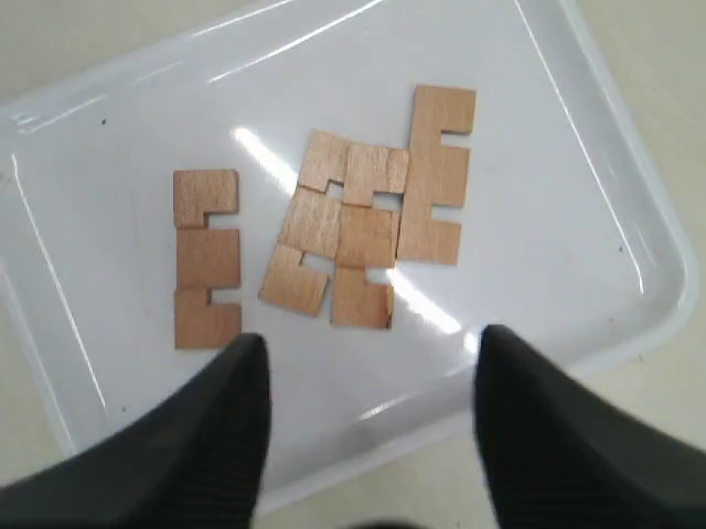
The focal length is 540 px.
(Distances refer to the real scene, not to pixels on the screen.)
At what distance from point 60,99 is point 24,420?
5.30 inches

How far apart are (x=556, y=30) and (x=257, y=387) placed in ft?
0.696

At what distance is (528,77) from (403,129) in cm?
6.1

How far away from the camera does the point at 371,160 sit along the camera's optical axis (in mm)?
237

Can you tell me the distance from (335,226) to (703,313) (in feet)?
0.533

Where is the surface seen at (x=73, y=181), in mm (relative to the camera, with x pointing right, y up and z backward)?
(-118, 26, -233)

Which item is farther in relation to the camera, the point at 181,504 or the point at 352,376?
the point at 352,376

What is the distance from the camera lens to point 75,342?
8.94 inches

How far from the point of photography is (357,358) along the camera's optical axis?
0.231 metres

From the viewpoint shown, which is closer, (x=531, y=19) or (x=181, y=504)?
(x=181, y=504)

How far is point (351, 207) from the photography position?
0.234m

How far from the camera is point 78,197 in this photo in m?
0.232

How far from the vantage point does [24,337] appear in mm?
226

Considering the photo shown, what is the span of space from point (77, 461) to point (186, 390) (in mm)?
22

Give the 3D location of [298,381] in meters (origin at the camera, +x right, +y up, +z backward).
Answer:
(-0.023, -0.059, -0.230)

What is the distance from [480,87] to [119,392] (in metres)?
0.202

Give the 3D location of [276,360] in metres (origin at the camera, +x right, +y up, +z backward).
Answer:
(-0.032, -0.050, -0.230)

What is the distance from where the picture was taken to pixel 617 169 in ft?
0.778

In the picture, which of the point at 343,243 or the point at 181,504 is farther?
the point at 343,243

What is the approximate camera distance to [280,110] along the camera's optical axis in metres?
0.237

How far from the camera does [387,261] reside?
23.2 cm
